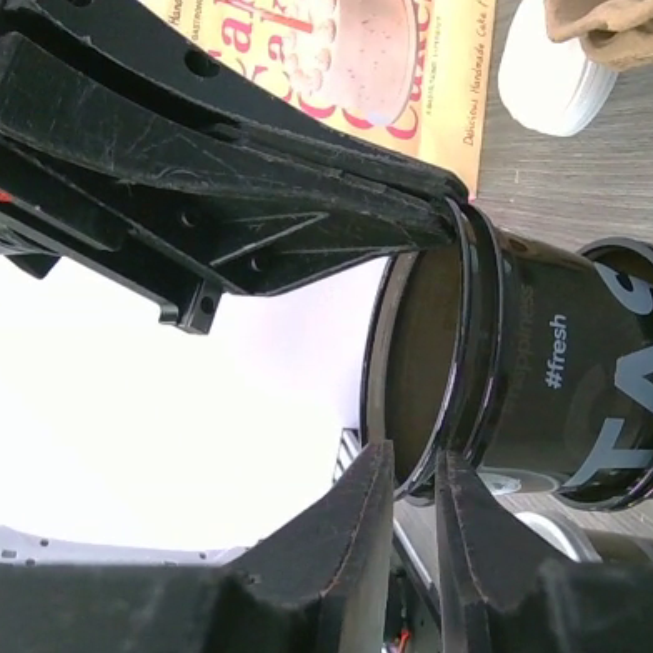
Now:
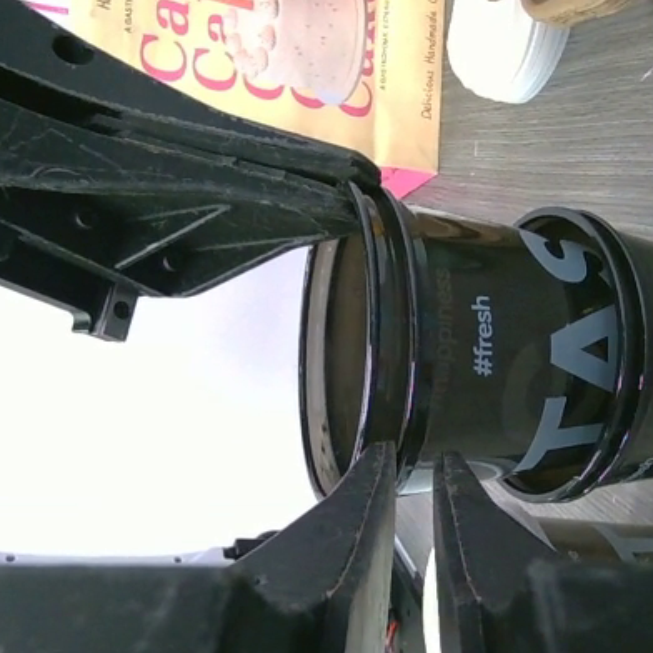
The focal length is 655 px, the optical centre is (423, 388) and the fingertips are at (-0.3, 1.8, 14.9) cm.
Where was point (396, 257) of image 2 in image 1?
[485, 272]
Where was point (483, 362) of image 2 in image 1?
[555, 375]
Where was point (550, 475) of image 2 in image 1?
[604, 484]
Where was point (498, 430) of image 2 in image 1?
[561, 445]
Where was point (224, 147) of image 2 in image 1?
[331, 160]
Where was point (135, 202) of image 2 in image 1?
[238, 205]
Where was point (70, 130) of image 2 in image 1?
[195, 136]
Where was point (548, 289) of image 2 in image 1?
[619, 315]
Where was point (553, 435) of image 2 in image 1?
[607, 455]
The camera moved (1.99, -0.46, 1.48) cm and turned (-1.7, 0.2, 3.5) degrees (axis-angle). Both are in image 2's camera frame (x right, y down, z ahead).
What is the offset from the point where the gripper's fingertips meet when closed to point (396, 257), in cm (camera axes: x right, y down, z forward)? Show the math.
Same point in image 1: (485, 272)
Lens distortion: small
With the camera's turn undone = (485, 272) rotated by (1.7, -0.2, -3.5) degrees = (475, 248)
Disparity in x = 475 − 396 = 79 px
Pixels from centre = 475 − 423 = 52 px
Depth = (focal length × move right − pixels from centre × move ahead) ÷ disparity = (655 × 1.99 − 52 × 1.48) ÷ 79 = (1303.45 − 76.96) ÷ 79 = 1226.49 ÷ 79 = 15.5 cm
Right of the camera = (x − centre x) × depth ÷ focal length = (396 − 423) × 15.5 ÷ 655 = -0.6 cm
Down from the camera = (y − centre y) × depth ÷ focal length = (257 − 388) × 15.5 ÷ 655 = -3.1 cm
From the fingertips = (right, down, depth) − fingertips = (-0.6, -3.1, 15.5) − (-0.3, 1.8, 14.9) = (-0.3, -4.9, 0.6) cm
Is that point where the fingertips would close? no
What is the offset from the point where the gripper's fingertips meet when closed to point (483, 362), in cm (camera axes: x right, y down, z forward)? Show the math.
Same point in image 1: (555, 375)
Lens distortion: small
With the camera's turn undone = (555, 375) rotated by (1.7, -0.2, -3.5) degrees = (551, 348)
Disparity in x = 551 − 483 = 68 px
Pixels from centre = 551 − 423 = 128 px
Depth = (focal length × move right − pixels from centre × move ahead) ÷ disparity = (655 × 1.99 − 128 × 1.48) ÷ 68 = (1303.45 − 189.44) ÷ 68 = 1114.01 ÷ 68 = 16.4 cm
Right of the camera = (x − centre x) × depth ÷ focal length = (483 − 423) × 16.4 ÷ 655 = 1.5 cm
Down from the camera = (y − centre y) × depth ÷ focal length = (362 − 388) × 16.4 ÷ 655 = -0.7 cm
From the fingertips = (right, down, depth) − fingertips = (1.5, -0.7, 16.4) − (-0.3, 1.8, 14.9) = (1.8, -2.5, 1.5) cm
Is that point where the fingertips would close? no
